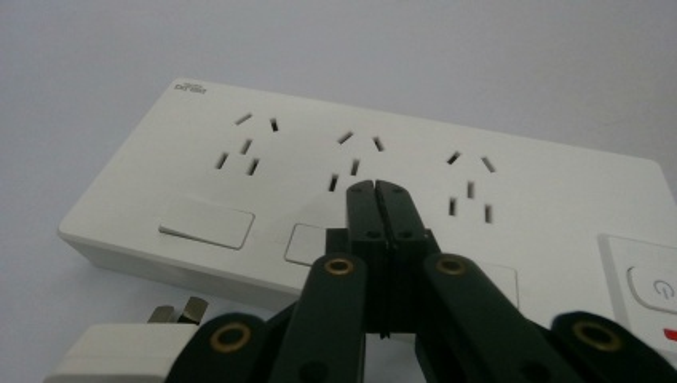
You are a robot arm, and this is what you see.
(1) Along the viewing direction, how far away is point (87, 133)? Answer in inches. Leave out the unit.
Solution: 6.8
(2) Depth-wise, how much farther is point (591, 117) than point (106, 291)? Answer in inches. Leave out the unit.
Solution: 2.4
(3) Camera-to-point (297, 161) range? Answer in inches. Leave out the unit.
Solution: 5.3
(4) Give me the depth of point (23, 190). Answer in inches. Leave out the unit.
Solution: 6.0
